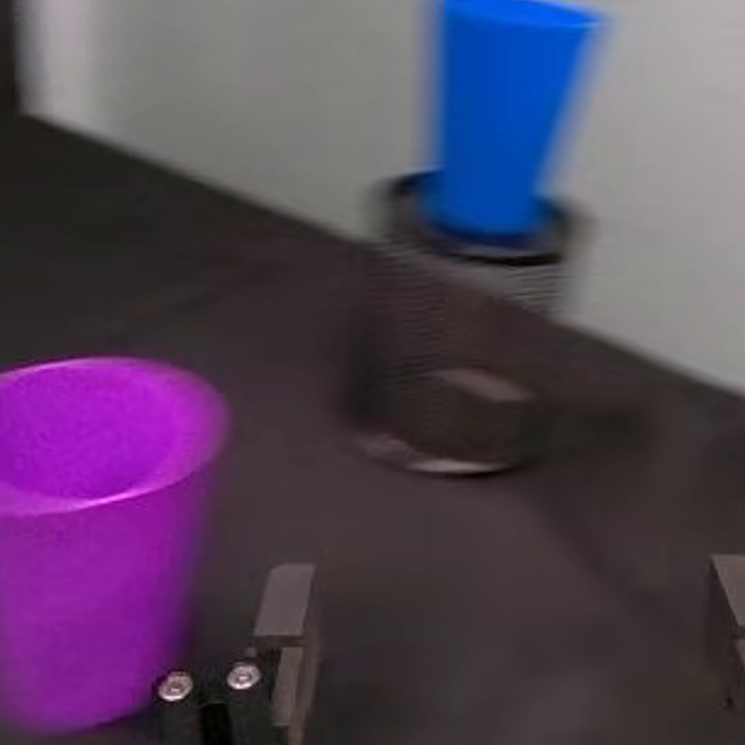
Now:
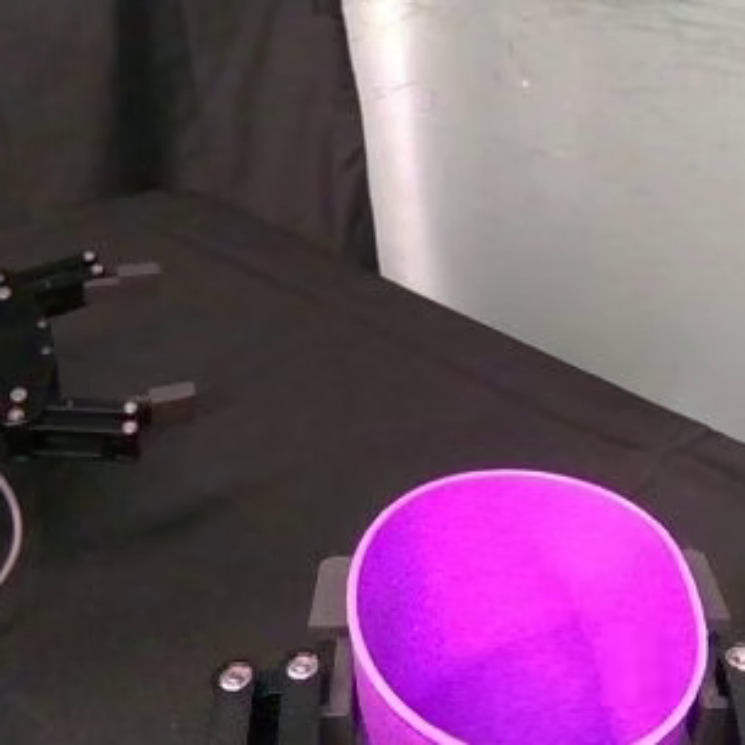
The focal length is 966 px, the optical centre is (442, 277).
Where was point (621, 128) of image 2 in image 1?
[287, 22]
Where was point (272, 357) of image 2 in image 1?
out of view
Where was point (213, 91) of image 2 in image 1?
out of view
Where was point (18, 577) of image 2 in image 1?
out of view
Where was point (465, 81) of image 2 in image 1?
out of view
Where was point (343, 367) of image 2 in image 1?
out of view
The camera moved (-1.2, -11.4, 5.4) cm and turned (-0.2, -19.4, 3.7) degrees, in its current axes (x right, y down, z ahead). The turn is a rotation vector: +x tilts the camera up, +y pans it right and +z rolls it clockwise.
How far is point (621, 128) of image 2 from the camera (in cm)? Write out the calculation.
Same point in image 1: (287, 22)
Lens distortion: small
Without the rotation = (287, 22) rotated by (0.2, 19.4, -3.7) degrees = (601, 18)
Shift in y = 18 - 128 = -110 px
Pixels from centre = 18 - 277 = -259 px
Depth = (focal length · move down - pixels from centre · move ahead) / shift = (966 · (-11.4) - (-259) · 5.4) / (-110) = (-11012.4 - (-1398.6)) / (-110) = -9613.8 / (-110) = 87.4 cm
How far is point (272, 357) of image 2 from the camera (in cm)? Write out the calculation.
Same point in image 1: out of view, so can't triangulate
Depth by eye ≈ 61.4 cm
